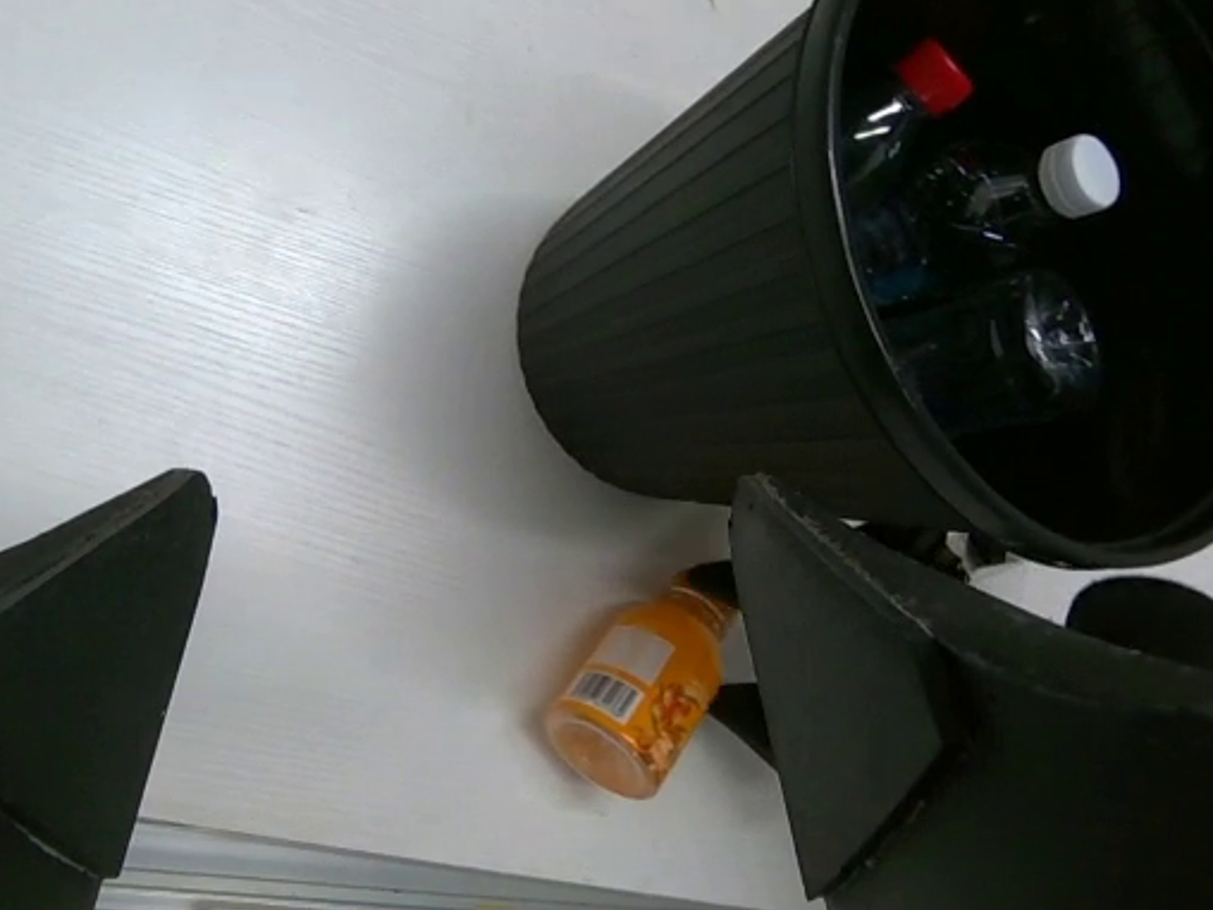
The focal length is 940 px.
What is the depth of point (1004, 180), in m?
0.397
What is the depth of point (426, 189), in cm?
50.2
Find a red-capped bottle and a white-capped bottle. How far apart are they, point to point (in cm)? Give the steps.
Red-capped bottle: at (930, 77), depth ~ 39.2 cm
White-capped bottle: at (1078, 173), depth ~ 36.4 cm
Offset across the image ~ 6.5 cm
Depth offset = 39.2 - 36.4 = 2.8 cm
Straight-line distance = sqrt(offset across the image**2 + depth offset**2) = sqrt(6.5**2 + 2.8**2) = 7.1 cm
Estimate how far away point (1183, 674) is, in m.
0.074
